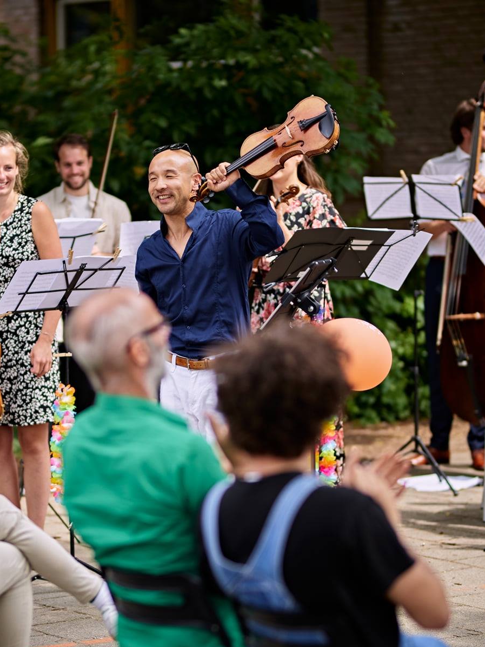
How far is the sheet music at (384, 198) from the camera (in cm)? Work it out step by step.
Endpoints: (364, 198), (410, 198)
True size: about 26.1 cm
Apparent size = 410 - 364 = 46 px
Focal length: about 2310 px
Distance = focal length * true size / apparent size = 2310 * 26.1 / 46 = 1310.7 cm
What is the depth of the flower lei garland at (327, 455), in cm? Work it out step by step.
Endpoints: (334, 417), (334, 485)
True size: about 36.2 cm
Apparent size = 485 - 417 = 68 px
Distance = focal length * true size / apparent size = 2310 * 36.2 / 68 = 1229.7 cm
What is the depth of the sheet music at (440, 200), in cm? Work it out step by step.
Endpoints: (414, 197), (461, 197)
True size: about 25.4 cm
Apparent size = 461 - 414 = 47 px
Distance = focal length * true size / apparent size = 2310 * 25.4 / 47 = 1248.4 cm
